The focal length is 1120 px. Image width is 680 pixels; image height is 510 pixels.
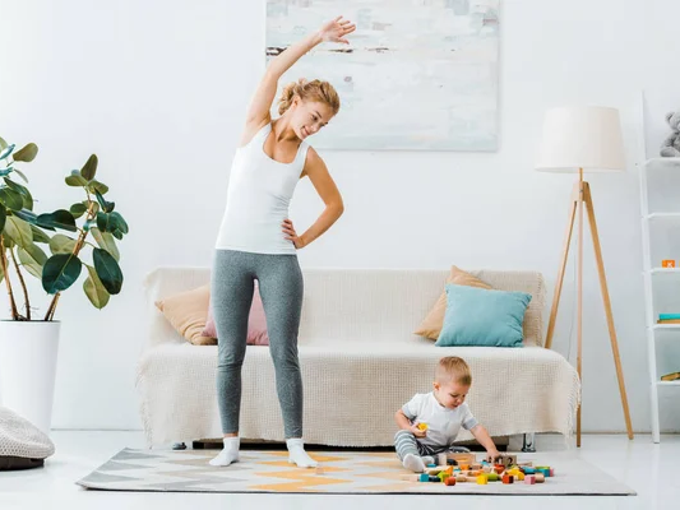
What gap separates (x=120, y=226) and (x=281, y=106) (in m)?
1.21

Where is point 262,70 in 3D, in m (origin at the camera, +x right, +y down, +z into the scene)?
(-0.37, -0.88, 5.36)

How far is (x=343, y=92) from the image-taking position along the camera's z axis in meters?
5.35

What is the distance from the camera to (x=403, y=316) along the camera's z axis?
16.9 feet

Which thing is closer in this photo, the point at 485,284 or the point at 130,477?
the point at 130,477

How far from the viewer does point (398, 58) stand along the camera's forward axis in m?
5.36

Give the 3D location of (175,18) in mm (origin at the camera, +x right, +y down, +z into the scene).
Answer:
(-792, -1139, 5378)

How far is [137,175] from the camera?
536 cm

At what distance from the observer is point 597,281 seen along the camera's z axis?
540 centimetres

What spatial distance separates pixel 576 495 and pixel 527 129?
2.37m

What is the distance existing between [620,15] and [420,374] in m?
2.14

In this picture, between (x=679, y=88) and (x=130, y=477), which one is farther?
(x=679, y=88)

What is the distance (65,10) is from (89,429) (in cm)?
200

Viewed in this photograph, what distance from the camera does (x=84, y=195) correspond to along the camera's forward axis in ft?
17.5

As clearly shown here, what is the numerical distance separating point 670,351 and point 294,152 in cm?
242

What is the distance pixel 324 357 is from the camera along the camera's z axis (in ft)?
14.8

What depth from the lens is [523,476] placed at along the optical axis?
3.70 m

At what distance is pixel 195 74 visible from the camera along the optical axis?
17.6ft

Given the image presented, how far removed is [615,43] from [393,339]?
1.81 meters

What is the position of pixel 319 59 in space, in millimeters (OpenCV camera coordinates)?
(-98, -938, 5359)
